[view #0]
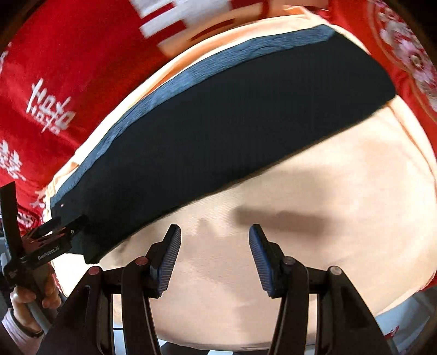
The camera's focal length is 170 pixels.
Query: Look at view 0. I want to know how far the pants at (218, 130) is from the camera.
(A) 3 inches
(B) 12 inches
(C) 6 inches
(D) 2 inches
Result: C
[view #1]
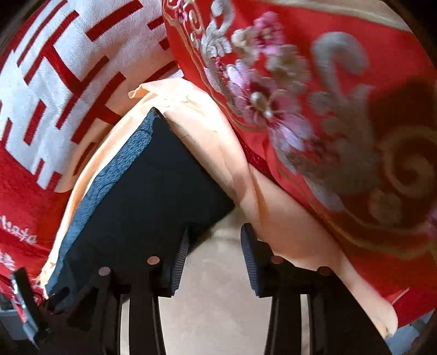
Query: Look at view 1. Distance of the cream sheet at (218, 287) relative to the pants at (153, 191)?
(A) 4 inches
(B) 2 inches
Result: A
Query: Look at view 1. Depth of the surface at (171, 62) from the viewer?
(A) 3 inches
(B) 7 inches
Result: B
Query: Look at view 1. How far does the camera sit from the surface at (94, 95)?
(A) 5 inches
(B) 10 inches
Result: A
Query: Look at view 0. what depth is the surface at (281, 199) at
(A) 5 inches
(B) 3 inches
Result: A
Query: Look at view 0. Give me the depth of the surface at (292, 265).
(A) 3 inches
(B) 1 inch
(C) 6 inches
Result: A
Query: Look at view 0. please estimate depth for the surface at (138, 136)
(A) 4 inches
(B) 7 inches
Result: B
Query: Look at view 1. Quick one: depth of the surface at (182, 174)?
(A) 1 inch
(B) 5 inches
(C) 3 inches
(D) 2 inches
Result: B
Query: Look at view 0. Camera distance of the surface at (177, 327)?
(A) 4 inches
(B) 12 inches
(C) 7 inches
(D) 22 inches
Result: C
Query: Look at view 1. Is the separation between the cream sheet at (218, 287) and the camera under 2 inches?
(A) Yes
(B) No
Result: B
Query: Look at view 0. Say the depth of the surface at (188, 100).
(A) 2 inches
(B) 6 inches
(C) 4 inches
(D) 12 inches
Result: B
